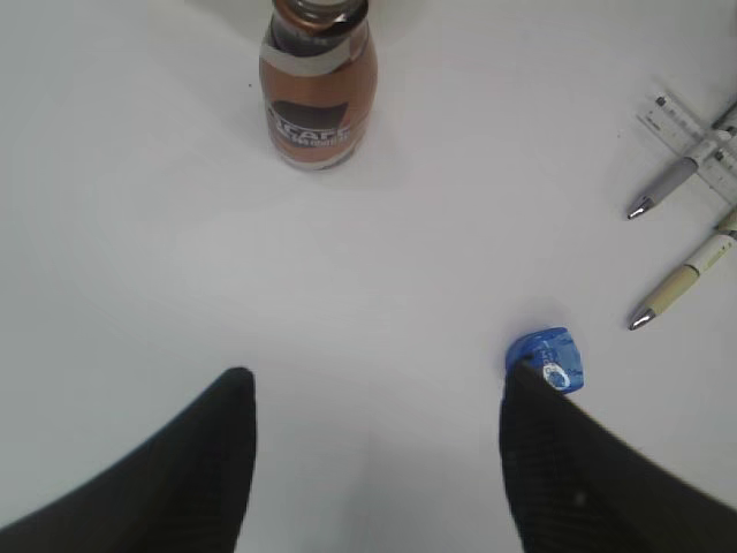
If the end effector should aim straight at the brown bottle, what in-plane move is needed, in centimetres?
2.4cm to the left, then 6.7cm up.
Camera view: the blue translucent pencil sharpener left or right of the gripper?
Right.
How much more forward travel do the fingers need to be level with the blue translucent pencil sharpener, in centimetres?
17.9cm.
